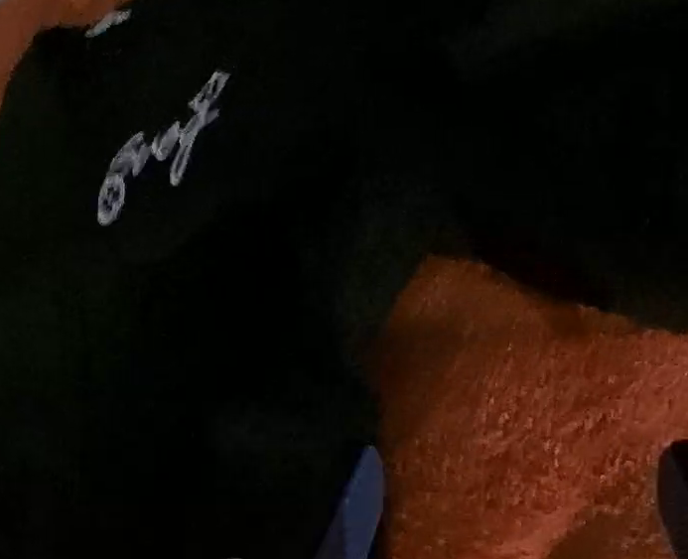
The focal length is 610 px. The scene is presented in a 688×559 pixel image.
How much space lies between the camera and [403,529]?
0.502 feet

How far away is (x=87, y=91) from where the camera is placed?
355mm

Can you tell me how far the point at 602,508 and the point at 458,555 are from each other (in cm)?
3.9

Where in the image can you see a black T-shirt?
(202,258)

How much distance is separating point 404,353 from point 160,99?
20.0cm

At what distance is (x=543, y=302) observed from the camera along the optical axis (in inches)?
5.92

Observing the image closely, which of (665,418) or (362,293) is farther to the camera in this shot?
(362,293)

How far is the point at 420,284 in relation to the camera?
17.5cm

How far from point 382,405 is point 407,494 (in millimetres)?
26

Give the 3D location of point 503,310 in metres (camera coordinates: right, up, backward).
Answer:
(0.042, -0.008, -0.156)

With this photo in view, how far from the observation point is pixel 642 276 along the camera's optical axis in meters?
0.131

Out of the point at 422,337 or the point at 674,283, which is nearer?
the point at 674,283

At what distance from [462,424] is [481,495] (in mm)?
19

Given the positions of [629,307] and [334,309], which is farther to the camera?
[334,309]

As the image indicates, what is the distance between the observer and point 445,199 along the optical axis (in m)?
0.170

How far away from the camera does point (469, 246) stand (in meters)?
0.167

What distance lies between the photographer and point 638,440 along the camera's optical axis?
0.126 meters

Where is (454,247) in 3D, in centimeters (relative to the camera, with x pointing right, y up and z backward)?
(3.1, 0.9, -17.0)
